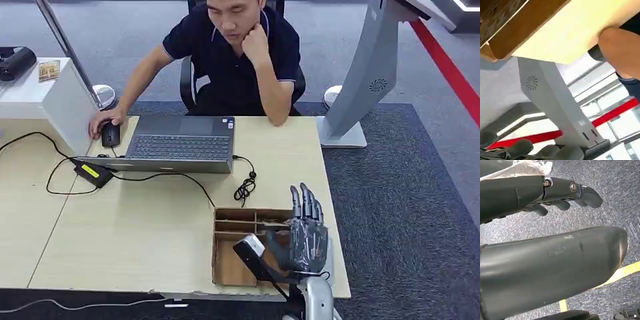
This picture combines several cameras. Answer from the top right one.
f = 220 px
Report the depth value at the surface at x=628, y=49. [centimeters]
Approximately 53.3 centimeters.
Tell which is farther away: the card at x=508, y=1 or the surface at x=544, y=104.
The surface at x=544, y=104 sits farther back.
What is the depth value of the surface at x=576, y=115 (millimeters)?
The depth is 1258 millimeters.
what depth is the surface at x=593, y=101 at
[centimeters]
Roughly 417.9 centimeters.
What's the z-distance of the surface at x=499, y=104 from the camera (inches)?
The depth is 113.4 inches.
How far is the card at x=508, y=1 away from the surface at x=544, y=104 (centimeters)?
roughly 115.5 centimeters
